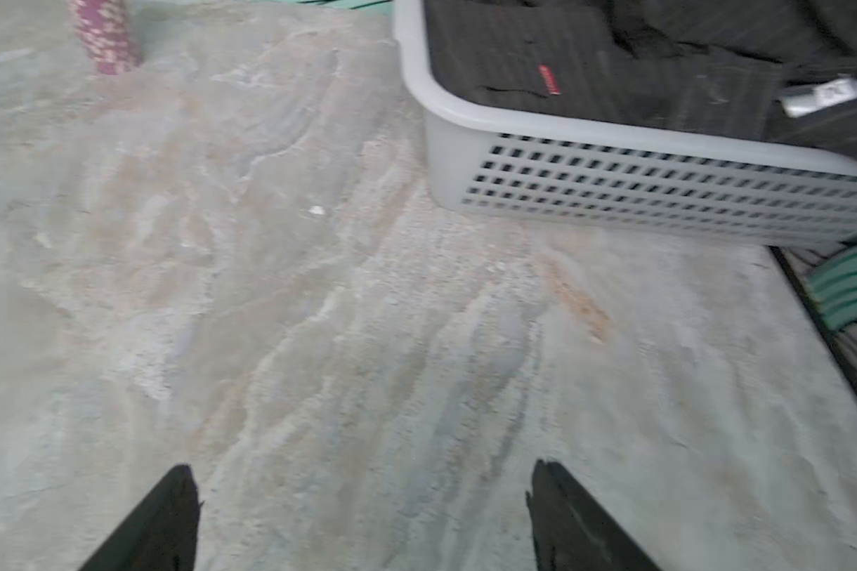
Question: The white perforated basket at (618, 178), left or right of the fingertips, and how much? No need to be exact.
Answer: right by 14 cm

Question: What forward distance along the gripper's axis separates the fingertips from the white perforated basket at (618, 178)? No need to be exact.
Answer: around 18 cm

